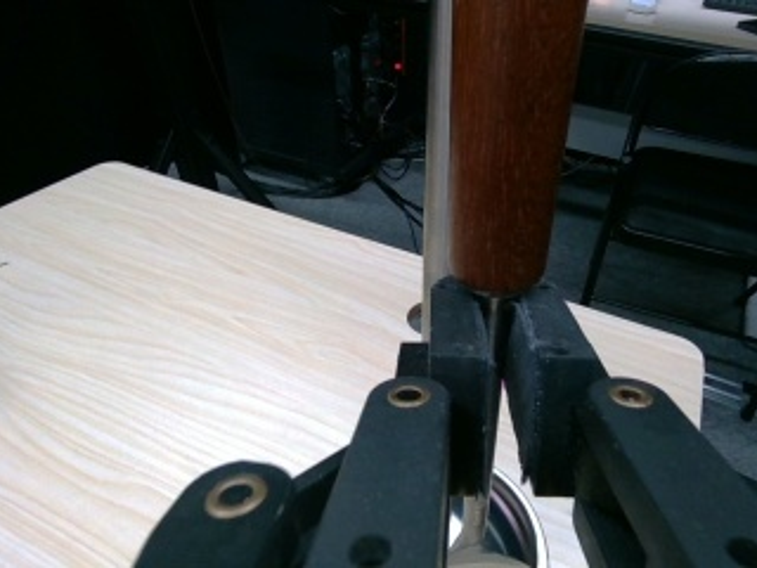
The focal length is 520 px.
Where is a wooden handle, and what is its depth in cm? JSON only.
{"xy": [516, 36], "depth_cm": 7.1}
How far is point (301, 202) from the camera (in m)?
1.804
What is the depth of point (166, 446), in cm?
38.6
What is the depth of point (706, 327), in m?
1.424
